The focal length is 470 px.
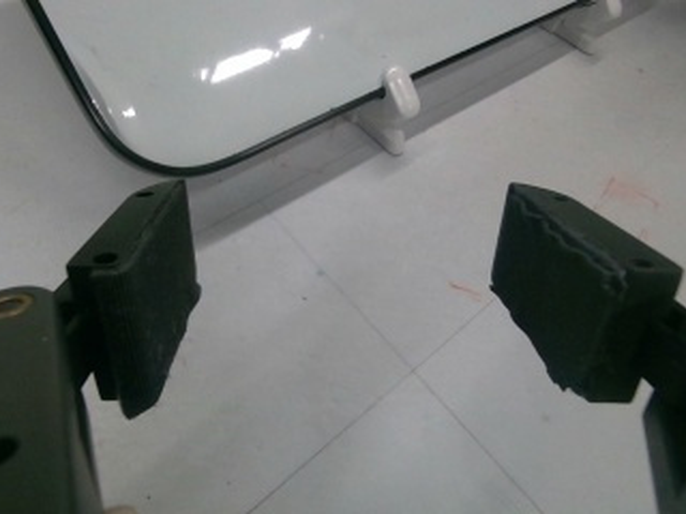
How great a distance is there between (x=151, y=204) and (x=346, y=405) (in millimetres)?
95

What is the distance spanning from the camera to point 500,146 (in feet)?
0.79

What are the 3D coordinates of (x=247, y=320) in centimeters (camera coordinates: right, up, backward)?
(-3.5, -2.3, -16.6)

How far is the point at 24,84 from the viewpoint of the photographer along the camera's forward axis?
0.21 metres

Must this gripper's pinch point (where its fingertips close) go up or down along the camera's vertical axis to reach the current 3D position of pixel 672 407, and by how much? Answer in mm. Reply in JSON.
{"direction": "down", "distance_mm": 28}

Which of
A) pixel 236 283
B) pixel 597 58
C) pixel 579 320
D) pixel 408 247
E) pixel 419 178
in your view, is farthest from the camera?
pixel 597 58

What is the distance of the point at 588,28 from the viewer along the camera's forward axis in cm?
29.3

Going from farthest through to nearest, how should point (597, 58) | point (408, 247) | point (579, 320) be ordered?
point (597, 58), point (408, 247), point (579, 320)

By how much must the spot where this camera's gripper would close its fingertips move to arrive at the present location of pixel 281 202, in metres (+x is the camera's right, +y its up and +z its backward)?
(-0.025, 0.019, -0.090)

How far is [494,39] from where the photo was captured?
23.6cm

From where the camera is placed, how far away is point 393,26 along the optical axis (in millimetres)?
202

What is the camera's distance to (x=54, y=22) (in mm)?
135

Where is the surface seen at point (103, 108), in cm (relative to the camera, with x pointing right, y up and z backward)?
(-7.6, 4.7, -14.2)

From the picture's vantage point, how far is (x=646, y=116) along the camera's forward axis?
0.28 metres

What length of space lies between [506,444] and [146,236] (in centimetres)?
13.5

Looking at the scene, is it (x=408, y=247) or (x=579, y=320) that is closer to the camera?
(x=579, y=320)

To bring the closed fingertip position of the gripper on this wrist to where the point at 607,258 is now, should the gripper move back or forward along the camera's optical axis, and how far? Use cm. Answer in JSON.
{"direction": "back", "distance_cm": 2.6}

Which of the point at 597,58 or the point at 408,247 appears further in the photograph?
the point at 597,58

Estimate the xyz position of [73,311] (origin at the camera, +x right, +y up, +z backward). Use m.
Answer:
(-0.046, -0.009, -0.077)

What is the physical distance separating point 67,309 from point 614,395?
0.326 ft

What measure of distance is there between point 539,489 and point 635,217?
14.3 centimetres

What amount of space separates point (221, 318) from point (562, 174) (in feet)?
0.59

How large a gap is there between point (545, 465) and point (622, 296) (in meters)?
0.10

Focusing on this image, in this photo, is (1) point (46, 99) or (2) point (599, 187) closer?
(1) point (46, 99)

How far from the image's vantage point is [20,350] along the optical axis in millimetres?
63

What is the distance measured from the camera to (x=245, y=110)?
167mm

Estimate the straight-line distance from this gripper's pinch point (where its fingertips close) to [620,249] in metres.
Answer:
0.06
